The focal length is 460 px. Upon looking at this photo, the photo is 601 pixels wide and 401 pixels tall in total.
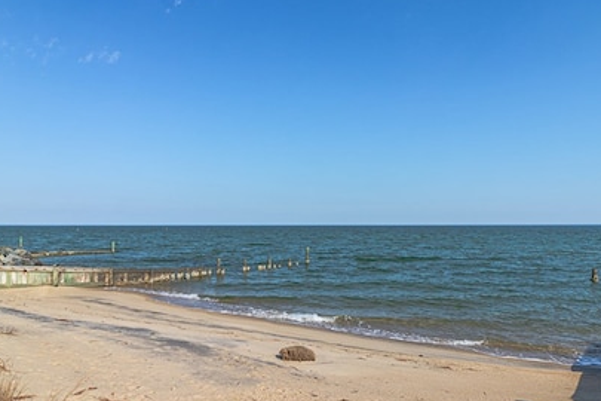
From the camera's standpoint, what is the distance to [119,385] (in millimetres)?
7095

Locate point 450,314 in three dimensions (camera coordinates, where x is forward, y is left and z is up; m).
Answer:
(19.41, -6.37, -4.91)

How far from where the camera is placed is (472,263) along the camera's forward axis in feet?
135

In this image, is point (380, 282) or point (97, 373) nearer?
point (97, 373)

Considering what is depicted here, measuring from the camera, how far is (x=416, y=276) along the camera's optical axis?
105 ft

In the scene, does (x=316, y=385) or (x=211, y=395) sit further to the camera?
(x=316, y=385)

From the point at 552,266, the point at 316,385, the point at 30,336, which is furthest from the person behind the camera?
the point at 552,266

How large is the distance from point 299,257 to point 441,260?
50.7ft

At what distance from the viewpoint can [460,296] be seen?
23701 millimetres

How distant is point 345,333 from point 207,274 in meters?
20.8

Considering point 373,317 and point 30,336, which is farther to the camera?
point 373,317

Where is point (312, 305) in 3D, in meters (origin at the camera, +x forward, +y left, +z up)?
(22.42, -0.57, -5.26)

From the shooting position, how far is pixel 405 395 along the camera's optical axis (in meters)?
8.06

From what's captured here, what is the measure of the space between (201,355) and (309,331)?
6497 millimetres

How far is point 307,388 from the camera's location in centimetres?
796

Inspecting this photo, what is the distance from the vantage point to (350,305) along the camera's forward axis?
22145 millimetres

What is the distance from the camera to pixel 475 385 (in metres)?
9.39

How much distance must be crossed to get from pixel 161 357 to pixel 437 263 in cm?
3570

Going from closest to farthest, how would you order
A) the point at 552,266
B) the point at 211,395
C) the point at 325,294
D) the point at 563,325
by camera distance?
the point at 211,395
the point at 563,325
the point at 325,294
the point at 552,266

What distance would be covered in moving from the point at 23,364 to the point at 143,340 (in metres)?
3.46

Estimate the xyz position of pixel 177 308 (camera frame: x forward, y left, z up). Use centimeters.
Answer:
(2009, 554, -488)

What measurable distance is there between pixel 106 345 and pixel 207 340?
9.13 ft

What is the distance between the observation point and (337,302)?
75.7 feet
